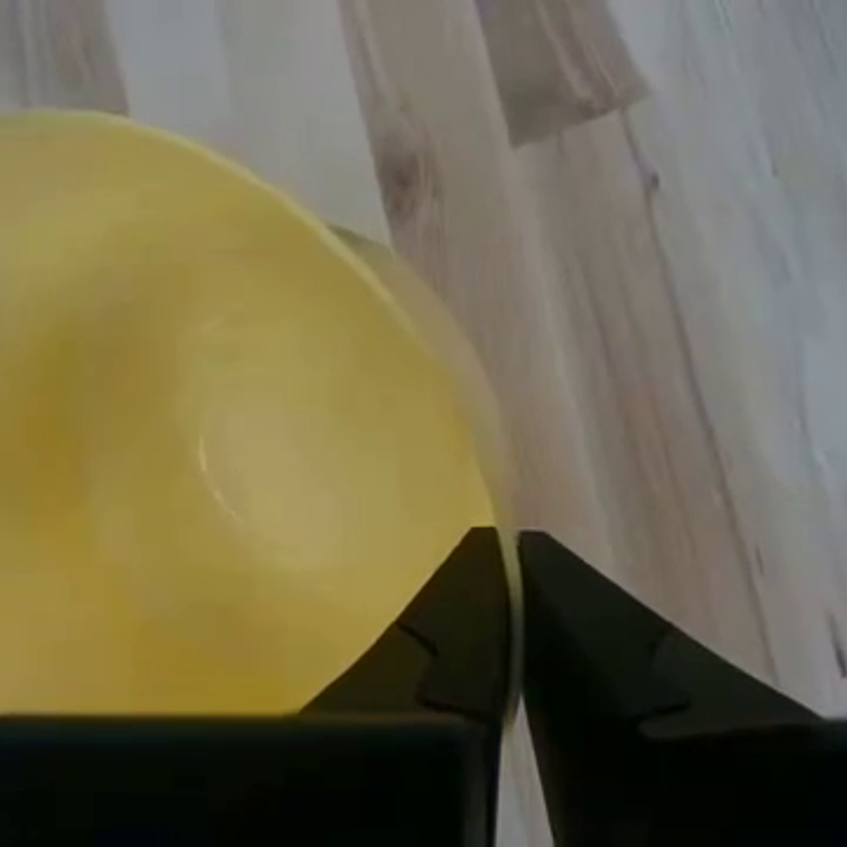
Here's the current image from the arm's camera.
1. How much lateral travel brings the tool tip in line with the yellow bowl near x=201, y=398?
Looks like 2.2 in left.
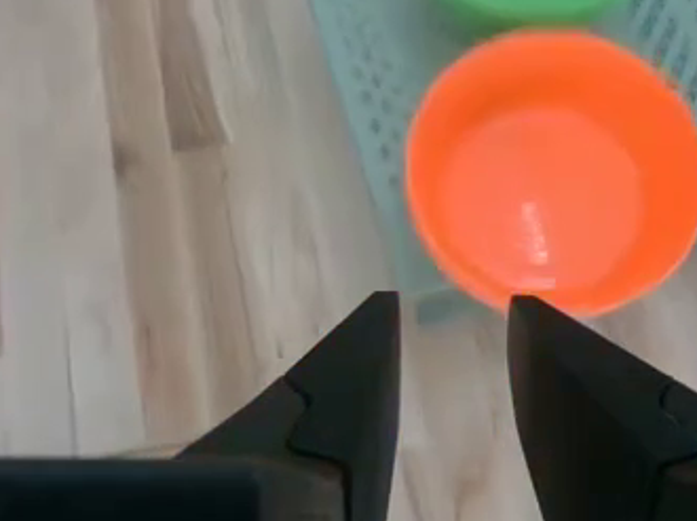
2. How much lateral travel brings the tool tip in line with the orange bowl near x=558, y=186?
Looks like 2.3 in right.
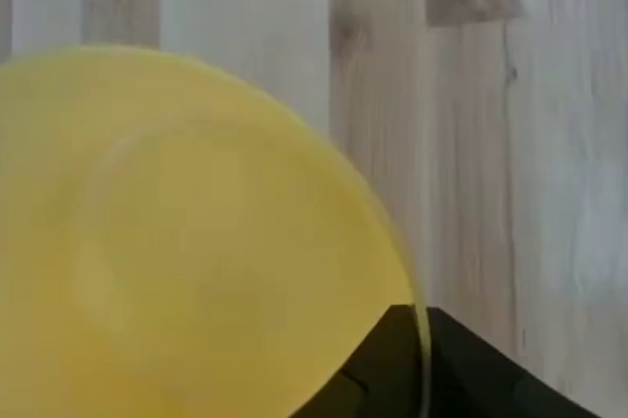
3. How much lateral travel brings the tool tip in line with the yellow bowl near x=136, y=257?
Looks like 3.0 in left.
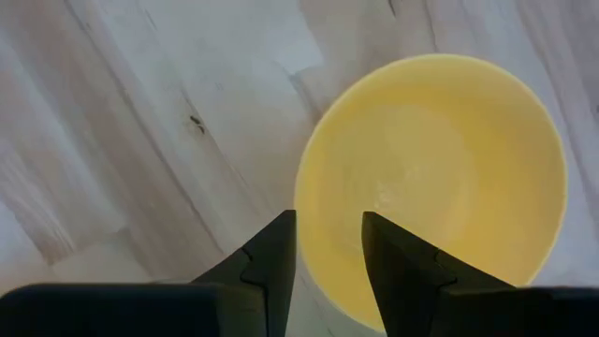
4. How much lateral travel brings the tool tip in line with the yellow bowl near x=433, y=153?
Looks like 2.5 in right.
